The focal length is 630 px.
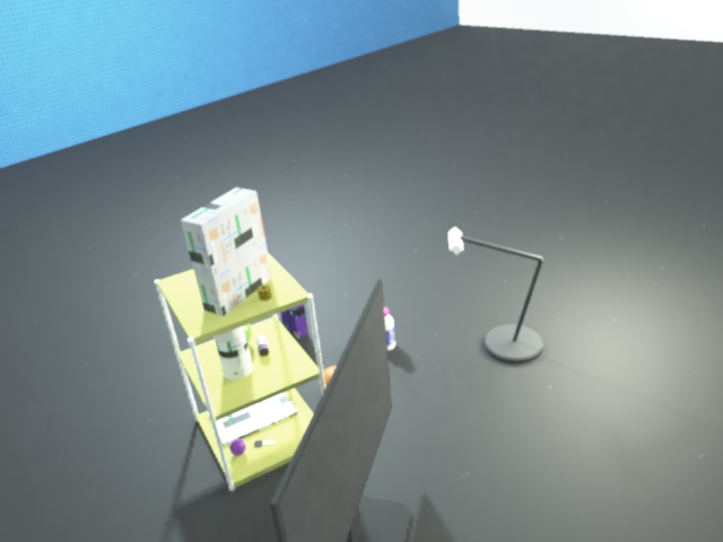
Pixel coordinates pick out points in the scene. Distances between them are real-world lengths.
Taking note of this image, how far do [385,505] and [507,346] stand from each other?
2.020ft

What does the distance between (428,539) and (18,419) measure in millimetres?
1139

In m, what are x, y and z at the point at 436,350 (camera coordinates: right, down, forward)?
(0.213, 0.226, 1.780)

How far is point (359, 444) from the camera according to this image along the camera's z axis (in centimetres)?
118.2

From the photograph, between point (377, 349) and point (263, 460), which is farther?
point (263, 460)

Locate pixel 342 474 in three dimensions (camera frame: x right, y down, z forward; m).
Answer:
(-0.032, 0.353, 1.088)

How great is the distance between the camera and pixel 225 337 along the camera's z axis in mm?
1342

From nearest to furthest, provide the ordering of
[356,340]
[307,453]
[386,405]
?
1. [307,453]
2. [356,340]
3. [386,405]

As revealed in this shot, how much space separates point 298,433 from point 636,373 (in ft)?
2.896

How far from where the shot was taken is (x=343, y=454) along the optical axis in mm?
1086

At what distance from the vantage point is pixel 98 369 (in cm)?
183.5

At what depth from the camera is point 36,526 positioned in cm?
137.0

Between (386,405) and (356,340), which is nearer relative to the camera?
(356,340)

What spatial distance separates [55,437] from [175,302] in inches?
23.72

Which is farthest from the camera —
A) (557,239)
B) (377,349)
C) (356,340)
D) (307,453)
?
(557,239)

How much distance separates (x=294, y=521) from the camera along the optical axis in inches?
34.40

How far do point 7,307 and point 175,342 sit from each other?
3.464 feet

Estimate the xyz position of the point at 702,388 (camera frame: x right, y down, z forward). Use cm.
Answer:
(84.7, 29.4, 156.2)

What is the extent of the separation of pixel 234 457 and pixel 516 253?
2.823ft

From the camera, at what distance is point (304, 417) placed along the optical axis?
1.573 metres

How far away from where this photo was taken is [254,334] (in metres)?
1.546

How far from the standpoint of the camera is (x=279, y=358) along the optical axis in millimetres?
1456

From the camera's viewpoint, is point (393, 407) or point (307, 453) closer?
point (307, 453)
